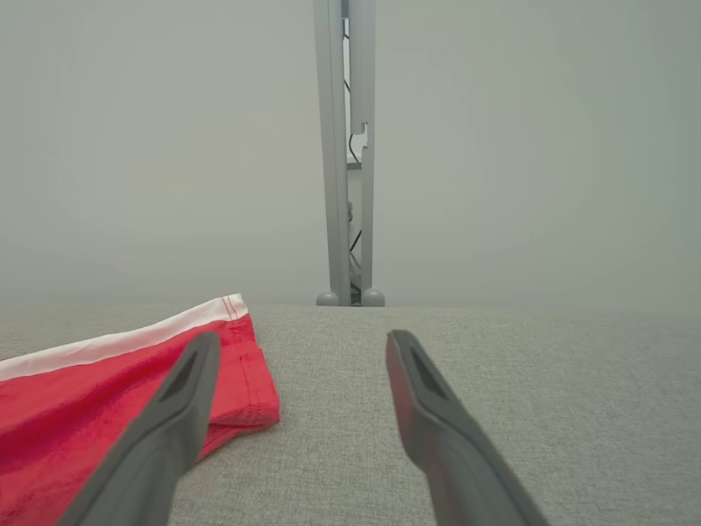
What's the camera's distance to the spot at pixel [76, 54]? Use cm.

roughly 56.3 centimetres

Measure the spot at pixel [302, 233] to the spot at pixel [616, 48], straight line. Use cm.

roughly 46.0 centimetres

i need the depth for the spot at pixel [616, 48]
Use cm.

roughly 55.6 centimetres

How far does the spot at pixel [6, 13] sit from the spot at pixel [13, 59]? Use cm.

roughly 5.8 centimetres

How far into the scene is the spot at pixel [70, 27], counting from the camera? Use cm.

roughly 55.0 centimetres

